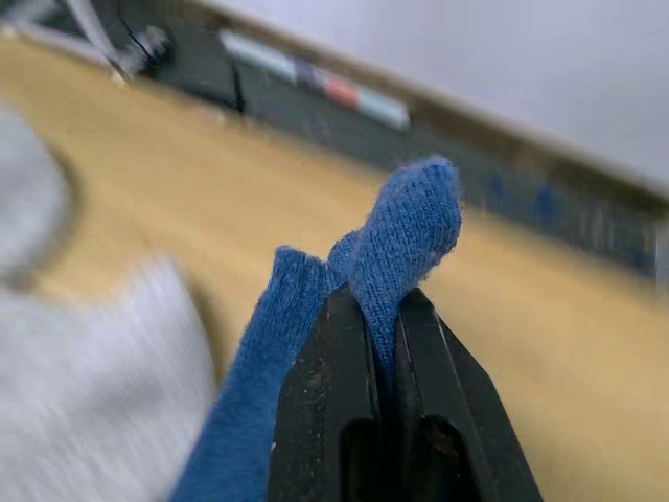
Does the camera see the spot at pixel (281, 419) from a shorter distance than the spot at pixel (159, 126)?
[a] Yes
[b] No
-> a
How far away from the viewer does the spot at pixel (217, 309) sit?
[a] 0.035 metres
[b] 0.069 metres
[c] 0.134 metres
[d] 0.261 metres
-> c
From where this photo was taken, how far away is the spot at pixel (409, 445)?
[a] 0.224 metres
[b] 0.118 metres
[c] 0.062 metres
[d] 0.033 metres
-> c
